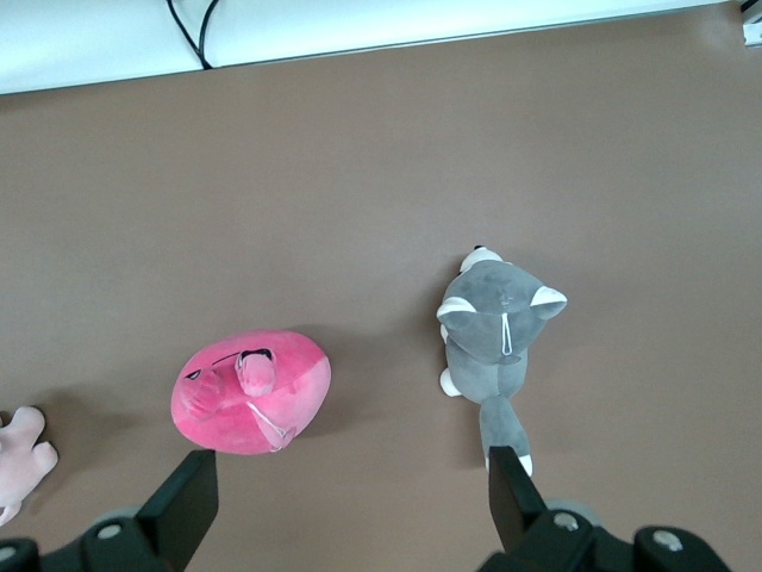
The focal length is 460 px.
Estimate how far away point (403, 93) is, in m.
0.636
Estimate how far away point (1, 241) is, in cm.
63.3
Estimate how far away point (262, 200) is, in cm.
63.5
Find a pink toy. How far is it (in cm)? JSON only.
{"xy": [250, 392], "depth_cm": 45.6}
